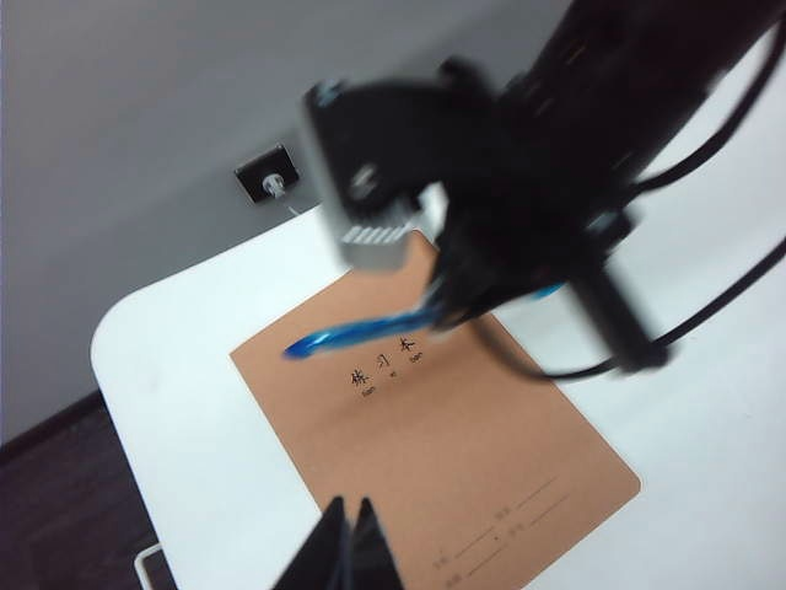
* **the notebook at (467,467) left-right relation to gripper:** right
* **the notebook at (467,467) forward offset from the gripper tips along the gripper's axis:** 20.8 cm
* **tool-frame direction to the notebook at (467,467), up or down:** down
